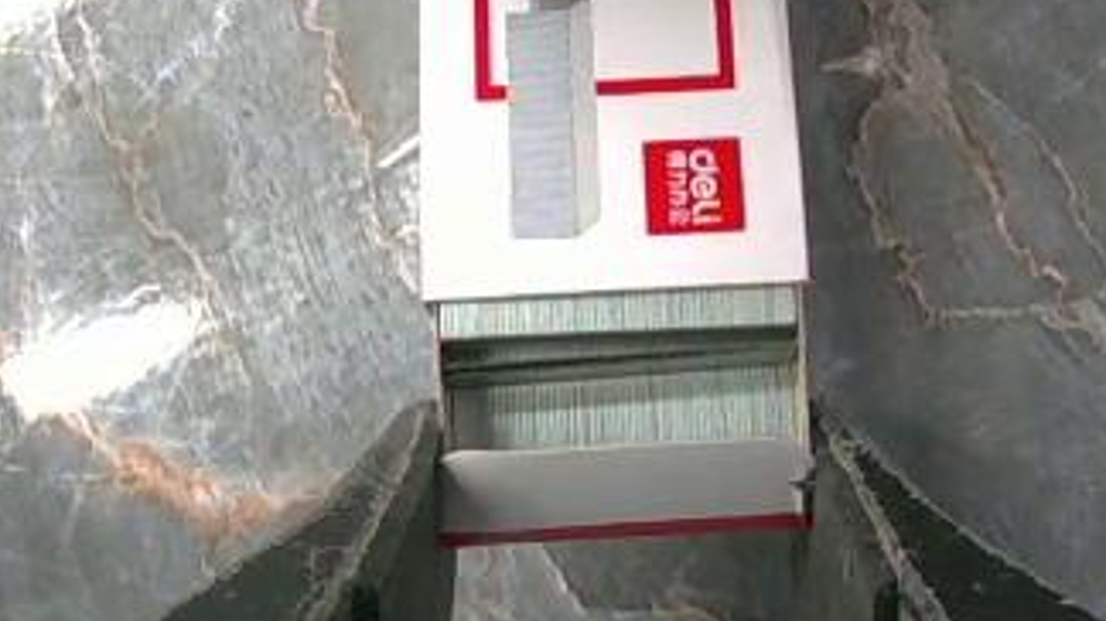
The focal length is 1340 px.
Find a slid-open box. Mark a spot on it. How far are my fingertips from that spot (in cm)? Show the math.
Where the fingertips would meet: at (625, 442), depth ≈ 14.9 cm
Slid-open box: at (609, 226), depth ≈ 13.4 cm
Ahead = object depth - fingertip depth = 13.4 - 14.9 = -1.5 cm
Right of the fingertips ≈ -0.1 cm
Down from the fingertips ≈ -2.3 cm
Straight-line distance = √(ahead² + right² + down²) = √((-1.5)² + (-0.1)² + (-2.3)²) = 2.7 cm
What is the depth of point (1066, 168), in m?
0.152
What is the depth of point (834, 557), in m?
0.110
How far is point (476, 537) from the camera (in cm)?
13.0
